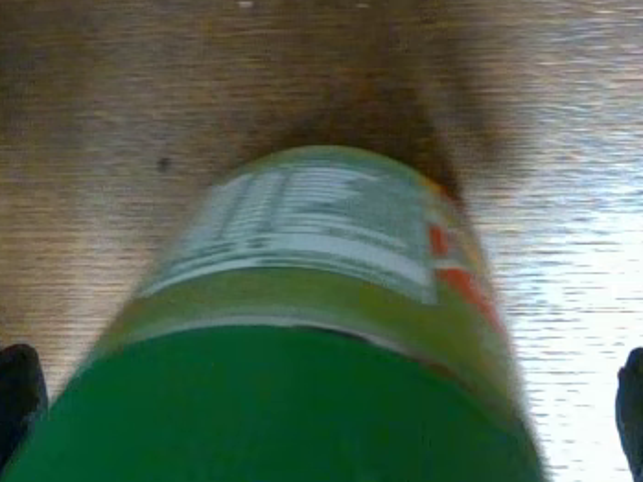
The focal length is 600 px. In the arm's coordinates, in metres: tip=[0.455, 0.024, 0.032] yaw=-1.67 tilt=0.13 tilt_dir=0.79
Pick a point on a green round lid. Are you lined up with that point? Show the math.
Green round lid: pixel (225, 411)
Going straight down, the gripper lands at: (342, 260)
Offset right in the image ≈ -0.006 m
Offset up in the image ≈ 0.023 m (measured in the arm's xy plane; from this camera angle, the point appears below the landing spot)
Image right, in the arm's axes = (cos(yaw), sin(yaw)) = (cos(-1.67), sin(-1.67)) = (-0.099, -0.995)
Image up, in the arm's axes = (-sin(yaw), cos(yaw)) = (0.995, -0.099)
Move = offset right * image right + offset up * image up = -0.006 * (-0.099, -0.995) + 0.023 * (0.995, -0.099) = (0.023, 0.004) m
New position = tip + move = (0.455, 0.024) + (0.023, 0.004) = (0.478, 0.028) m
Distance to move = sqrt(0.023^2 + 0.004^2) = 0.023 m
Lined up (within 0.02 m)? 0.023 >= 0.02, so no
